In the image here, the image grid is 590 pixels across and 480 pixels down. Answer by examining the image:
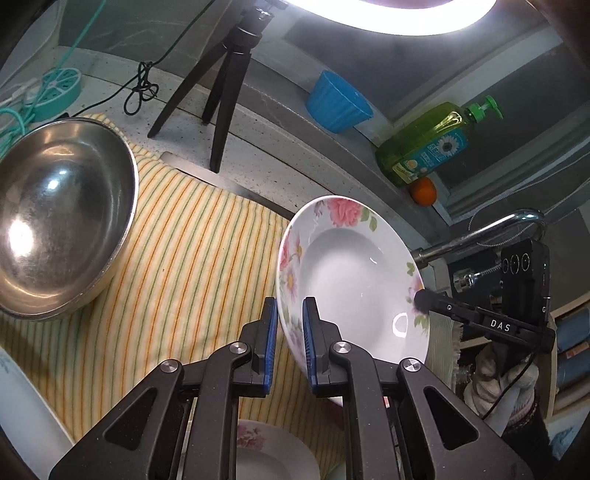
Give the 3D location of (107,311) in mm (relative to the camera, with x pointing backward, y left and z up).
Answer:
(-128, 143, -52)

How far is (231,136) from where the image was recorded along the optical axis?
32.4 centimetres

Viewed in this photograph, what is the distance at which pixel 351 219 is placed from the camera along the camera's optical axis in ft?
0.658

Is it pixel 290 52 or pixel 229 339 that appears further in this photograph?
pixel 290 52

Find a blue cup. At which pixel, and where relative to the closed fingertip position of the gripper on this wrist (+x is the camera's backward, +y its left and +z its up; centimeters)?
(337, 102), offset (-14.9, -6.9, 24.4)

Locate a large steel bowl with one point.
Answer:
[59,222]

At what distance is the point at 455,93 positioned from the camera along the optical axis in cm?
29.0

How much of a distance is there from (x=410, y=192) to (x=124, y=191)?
51.8cm

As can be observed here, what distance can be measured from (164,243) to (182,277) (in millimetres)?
34

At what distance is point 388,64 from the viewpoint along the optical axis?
300 millimetres

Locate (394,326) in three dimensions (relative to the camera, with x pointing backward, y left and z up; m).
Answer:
(-0.197, -0.102, -0.080)

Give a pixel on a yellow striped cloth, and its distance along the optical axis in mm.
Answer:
(184, 266), 184 mm

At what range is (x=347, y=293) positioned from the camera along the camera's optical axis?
7.49 inches

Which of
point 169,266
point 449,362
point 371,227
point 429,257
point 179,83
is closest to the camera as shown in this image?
point 169,266

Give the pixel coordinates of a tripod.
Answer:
(221,96)

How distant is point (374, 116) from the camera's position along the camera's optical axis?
39.5 cm

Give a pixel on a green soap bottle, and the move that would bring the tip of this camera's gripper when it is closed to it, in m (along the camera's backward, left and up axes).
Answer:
[428,148], offset (-0.190, -0.243, 0.205)

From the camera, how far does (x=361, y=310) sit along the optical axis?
0.193 metres

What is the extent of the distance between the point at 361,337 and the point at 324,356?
0.406 ft

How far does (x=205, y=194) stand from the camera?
0.226m

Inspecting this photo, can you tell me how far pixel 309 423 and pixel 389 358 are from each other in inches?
4.48

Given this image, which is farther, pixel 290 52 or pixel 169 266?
pixel 290 52
